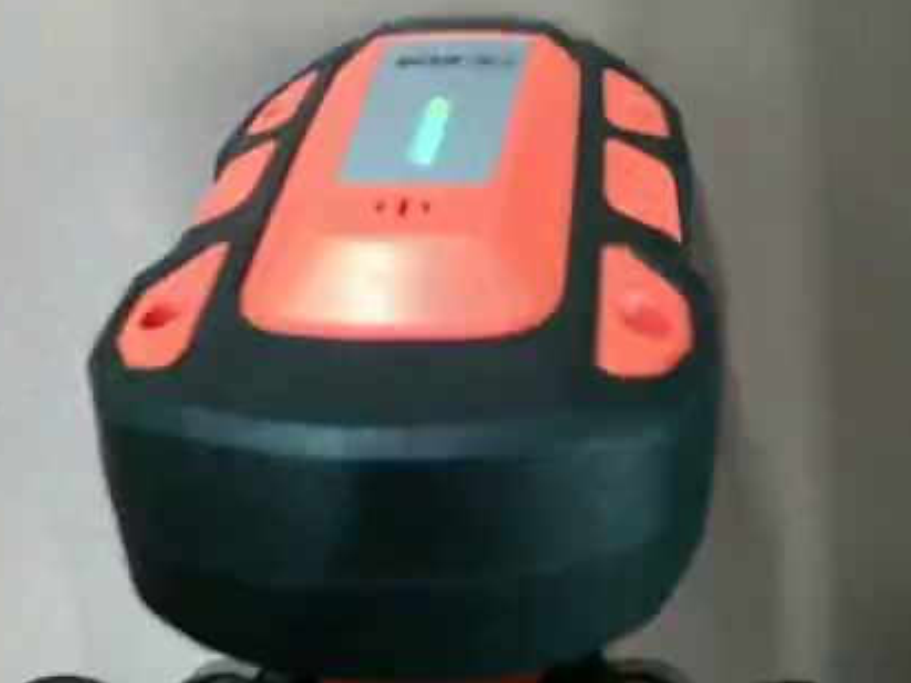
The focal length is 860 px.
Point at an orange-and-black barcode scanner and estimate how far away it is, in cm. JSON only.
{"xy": [404, 395], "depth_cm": 7.9}
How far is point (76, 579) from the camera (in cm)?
18.7
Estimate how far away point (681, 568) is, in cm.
9.0
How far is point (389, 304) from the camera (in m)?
0.087
